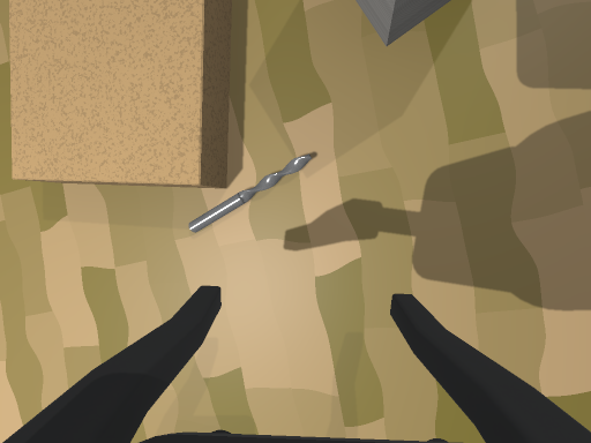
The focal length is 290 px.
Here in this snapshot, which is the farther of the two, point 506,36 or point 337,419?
point 337,419

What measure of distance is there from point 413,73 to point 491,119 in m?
0.049

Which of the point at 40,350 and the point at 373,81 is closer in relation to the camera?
the point at 373,81

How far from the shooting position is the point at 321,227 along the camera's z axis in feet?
0.586

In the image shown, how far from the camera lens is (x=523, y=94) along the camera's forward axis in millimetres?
153

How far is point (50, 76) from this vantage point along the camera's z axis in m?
0.173

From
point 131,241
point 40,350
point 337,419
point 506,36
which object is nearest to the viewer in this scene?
point 506,36

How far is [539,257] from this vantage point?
0.155m

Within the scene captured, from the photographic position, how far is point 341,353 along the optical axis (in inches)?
7.09

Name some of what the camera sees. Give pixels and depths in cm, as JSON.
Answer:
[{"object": "box", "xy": [120, 91], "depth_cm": 16.4}]

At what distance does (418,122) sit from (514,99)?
0.049 meters

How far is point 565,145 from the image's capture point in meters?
0.150

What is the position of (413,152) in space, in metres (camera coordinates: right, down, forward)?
(0.068, -0.040, 0.165)

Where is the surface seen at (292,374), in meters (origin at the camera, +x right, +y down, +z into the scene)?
(-0.002, 0.100, 0.187)

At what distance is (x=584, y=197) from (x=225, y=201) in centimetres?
19.8

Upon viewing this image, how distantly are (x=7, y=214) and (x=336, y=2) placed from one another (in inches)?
11.39

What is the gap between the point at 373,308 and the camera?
0.175 m

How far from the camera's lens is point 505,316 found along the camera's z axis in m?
0.160
